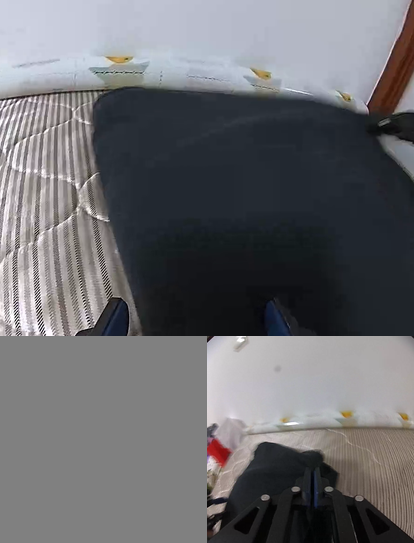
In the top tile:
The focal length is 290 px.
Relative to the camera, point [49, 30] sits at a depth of 33.3 cm.
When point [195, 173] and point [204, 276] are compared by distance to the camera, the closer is point [204, 276].
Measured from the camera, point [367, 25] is 52.5 cm away.
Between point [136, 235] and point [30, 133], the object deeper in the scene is point [30, 133].
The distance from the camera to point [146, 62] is 40.1 cm.
